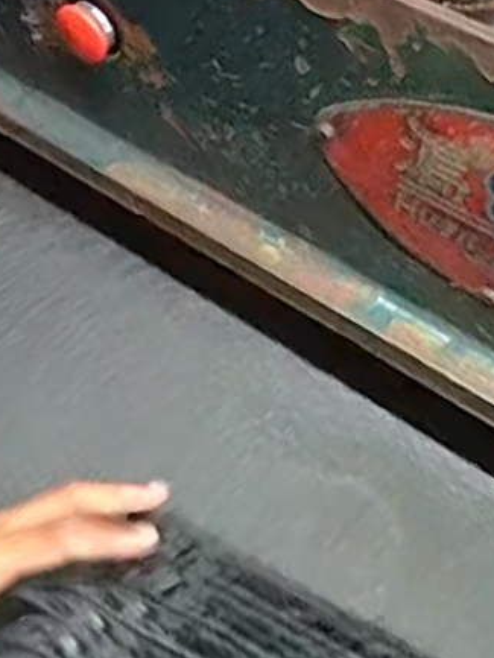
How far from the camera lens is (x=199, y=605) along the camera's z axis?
465 mm

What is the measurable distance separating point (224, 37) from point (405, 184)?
12.8cm

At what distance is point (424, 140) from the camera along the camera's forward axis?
41.5cm

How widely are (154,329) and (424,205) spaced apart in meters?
0.250

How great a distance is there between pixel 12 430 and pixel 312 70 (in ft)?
1.047

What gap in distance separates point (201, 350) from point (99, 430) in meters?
0.089

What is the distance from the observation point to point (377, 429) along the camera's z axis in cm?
59.3

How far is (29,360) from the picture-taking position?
2.022 feet

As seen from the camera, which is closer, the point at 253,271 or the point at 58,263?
the point at 253,271

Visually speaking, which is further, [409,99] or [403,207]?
[403,207]

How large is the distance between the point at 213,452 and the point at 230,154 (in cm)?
20.1

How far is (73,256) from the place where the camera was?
2.169ft

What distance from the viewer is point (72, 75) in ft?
1.837

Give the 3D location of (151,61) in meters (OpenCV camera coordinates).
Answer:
(-0.059, -0.163, 0.511)

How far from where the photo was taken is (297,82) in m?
0.445

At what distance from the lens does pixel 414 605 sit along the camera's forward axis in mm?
546

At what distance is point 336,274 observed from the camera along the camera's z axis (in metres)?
0.540

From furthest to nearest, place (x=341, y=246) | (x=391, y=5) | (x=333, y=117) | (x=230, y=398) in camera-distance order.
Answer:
1. (x=230, y=398)
2. (x=341, y=246)
3. (x=333, y=117)
4. (x=391, y=5)

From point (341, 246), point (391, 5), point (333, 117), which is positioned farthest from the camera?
point (341, 246)

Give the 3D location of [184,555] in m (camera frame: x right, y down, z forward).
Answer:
(-0.032, 0.118, 0.475)

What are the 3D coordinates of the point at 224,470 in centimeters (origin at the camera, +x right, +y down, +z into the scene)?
(-1.4, 9.2, 58.5)

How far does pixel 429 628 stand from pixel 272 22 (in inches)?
14.54

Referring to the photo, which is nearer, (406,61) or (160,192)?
(406,61)
